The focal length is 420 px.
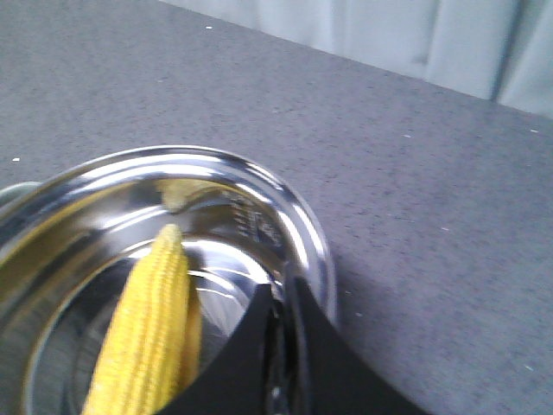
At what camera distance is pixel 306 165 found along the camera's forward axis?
0.474 meters

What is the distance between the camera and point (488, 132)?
0.479m

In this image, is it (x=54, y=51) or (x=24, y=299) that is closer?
(x=24, y=299)

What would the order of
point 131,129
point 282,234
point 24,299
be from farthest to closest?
point 131,129
point 24,299
point 282,234

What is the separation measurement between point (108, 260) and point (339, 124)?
30.5 centimetres

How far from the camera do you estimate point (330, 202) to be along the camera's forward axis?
43.7cm

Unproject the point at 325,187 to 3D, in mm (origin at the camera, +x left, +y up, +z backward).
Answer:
(-55, 11, -451)

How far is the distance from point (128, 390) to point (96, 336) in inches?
3.82

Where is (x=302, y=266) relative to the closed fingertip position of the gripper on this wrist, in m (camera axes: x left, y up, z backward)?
(-0.013, -0.007, -0.120)

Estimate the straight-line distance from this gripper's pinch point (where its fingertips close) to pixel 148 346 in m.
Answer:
0.175

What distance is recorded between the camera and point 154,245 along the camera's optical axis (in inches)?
12.73

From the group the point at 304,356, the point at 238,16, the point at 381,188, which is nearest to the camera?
the point at 304,356

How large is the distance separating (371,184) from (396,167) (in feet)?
0.119

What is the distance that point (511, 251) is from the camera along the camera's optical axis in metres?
0.382

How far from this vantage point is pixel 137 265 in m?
0.309

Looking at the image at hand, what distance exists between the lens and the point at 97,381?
248mm

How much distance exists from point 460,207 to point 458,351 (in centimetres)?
14.4

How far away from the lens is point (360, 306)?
14.24 inches

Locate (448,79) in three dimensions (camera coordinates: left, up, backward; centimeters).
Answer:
(-21.4, 14.5, -52.6)

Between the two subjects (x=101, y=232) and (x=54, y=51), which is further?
(x=54, y=51)

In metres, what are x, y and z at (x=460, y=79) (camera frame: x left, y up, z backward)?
(-0.225, 0.142, -0.516)

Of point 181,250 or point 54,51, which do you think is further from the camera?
point 54,51

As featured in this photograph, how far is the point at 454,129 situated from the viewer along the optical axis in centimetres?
48.7

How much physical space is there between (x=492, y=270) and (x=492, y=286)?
0.017m

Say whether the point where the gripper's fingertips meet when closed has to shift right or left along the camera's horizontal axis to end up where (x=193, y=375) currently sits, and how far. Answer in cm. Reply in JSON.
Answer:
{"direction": "left", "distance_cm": 5.6}

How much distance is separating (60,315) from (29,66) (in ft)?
1.657

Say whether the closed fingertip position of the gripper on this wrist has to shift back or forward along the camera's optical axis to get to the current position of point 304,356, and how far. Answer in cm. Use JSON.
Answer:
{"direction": "back", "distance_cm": 3.9}
